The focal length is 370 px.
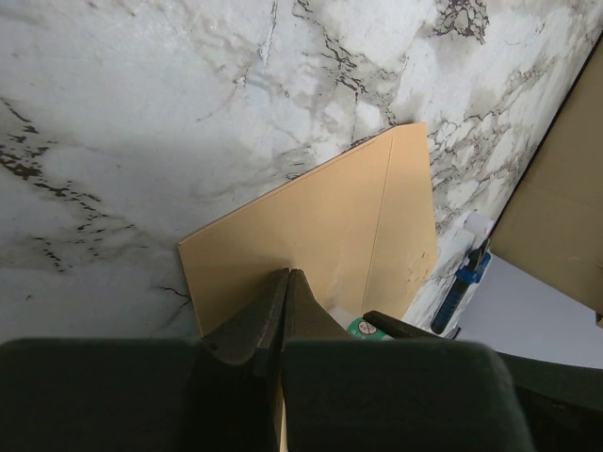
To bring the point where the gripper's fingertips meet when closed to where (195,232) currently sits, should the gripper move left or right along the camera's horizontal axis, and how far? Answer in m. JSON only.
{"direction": "left", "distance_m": 0.025}

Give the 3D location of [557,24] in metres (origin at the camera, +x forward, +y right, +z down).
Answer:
(0.279, 0.193, -0.158)

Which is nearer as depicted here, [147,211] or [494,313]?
[147,211]

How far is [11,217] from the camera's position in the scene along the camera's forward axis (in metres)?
0.070

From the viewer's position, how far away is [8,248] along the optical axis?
7.2cm

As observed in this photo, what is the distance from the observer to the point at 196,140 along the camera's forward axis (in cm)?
9.2

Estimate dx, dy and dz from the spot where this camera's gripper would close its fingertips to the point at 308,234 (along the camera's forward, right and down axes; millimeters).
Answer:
(1, 8, -17)

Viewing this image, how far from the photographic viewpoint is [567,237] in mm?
449

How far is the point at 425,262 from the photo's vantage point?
31.0 cm

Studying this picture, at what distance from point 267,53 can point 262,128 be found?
20 millimetres

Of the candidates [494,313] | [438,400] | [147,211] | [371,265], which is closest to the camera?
[438,400]

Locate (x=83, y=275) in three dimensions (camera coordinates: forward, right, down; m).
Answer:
(0.087, -0.052, 0.011)

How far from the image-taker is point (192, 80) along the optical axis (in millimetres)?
84

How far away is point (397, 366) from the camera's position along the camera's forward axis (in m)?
0.032

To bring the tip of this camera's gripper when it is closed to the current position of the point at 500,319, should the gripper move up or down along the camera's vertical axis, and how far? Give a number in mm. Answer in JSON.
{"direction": "down", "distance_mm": 160}

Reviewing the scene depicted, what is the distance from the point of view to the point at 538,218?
0.471m

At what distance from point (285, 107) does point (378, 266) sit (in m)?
0.141

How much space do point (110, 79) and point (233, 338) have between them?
0.190ft

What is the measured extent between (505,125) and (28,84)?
0.331 meters

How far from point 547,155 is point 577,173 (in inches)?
1.58

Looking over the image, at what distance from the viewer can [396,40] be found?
0.134 meters

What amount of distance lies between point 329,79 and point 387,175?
0.073 m

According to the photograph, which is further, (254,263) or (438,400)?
(254,263)

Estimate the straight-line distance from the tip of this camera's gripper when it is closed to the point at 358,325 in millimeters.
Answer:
61

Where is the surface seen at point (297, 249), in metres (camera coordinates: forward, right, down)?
(0.148, -0.003, 0.007)

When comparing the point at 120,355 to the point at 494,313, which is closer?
the point at 120,355

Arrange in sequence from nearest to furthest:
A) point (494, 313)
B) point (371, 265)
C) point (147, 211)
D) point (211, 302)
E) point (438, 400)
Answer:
point (438, 400)
point (147, 211)
point (211, 302)
point (371, 265)
point (494, 313)
